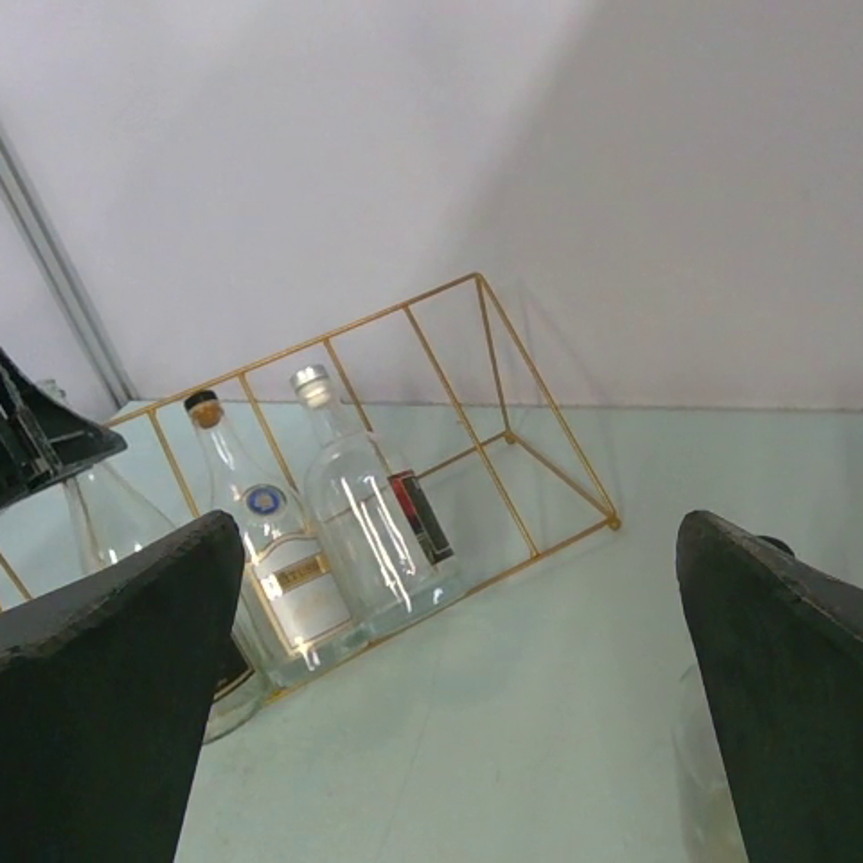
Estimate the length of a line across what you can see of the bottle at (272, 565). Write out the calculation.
Actual size ≈ 25.2 cm
Endpoints: (192, 395), (322, 670)
Apparent size = √((322 - 192)² + (670 - 395)²) = 304 px
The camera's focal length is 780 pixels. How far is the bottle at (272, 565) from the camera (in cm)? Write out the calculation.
Distance from the camera = focal length × actual size / apparent size = 780 × 25.2 / 304 = 64.7 cm
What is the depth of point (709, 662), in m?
0.130
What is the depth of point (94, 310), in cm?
112.1
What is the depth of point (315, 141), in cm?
85.6
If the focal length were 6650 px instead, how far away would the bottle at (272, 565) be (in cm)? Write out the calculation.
Distance from the camera = focal length × actual size / apparent size = 6650 × 25.2 / 304 = 551.2 cm
